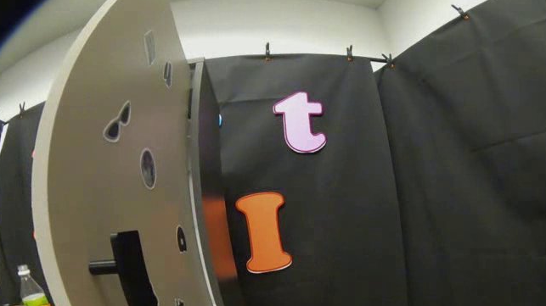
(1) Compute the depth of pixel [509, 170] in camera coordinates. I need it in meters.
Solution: Pixel [509, 170] sits about 0.568m away.
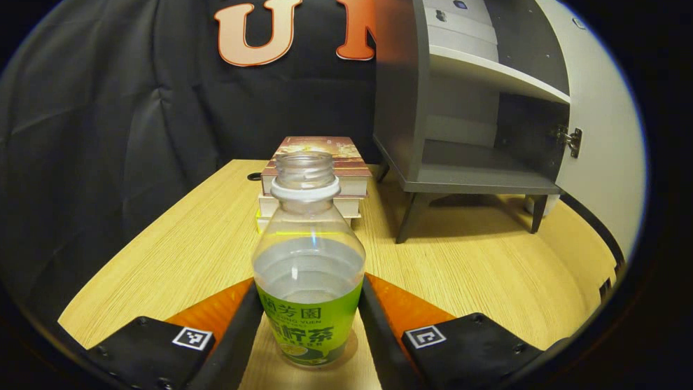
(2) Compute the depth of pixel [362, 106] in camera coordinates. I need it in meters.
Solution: Pixel [362, 106] sits about 0.631m away.
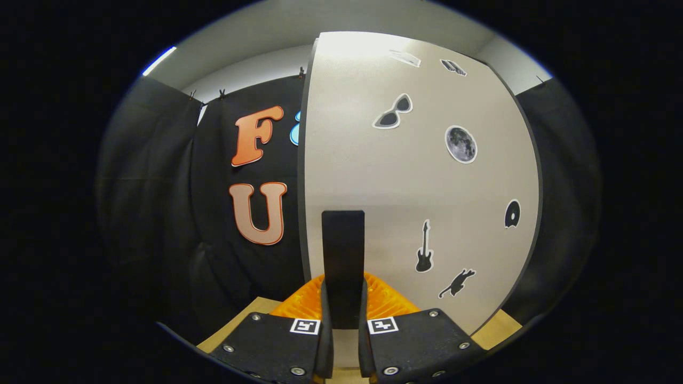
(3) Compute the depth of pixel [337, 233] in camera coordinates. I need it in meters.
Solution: Pixel [337, 233] sits about 0.120m away.
